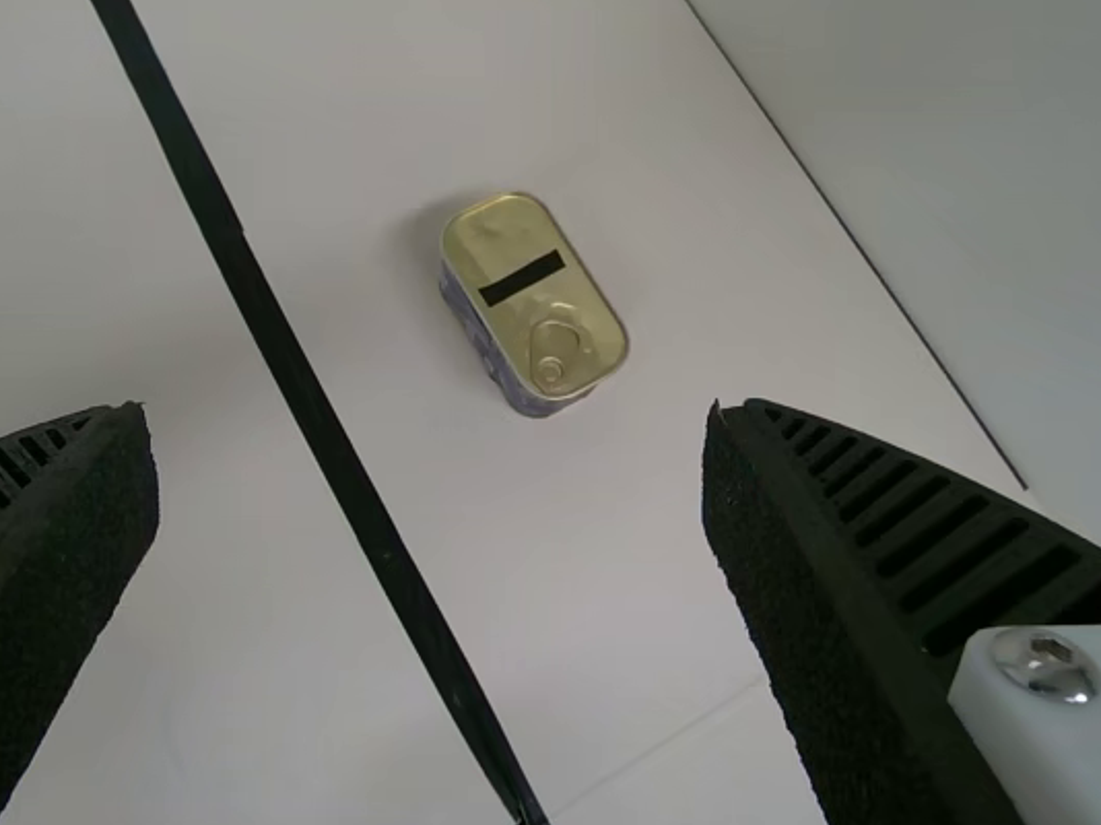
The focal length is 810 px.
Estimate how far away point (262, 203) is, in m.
0.419
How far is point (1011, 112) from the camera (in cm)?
34.7
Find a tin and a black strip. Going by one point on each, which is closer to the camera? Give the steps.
Tin: at (547, 333), depth ≈ 36.8 cm
Black strip: at (203, 188), depth ≈ 41.7 cm
Comparison: 36.8 < 41.7
Closer to the camera: tin
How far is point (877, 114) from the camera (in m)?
0.409
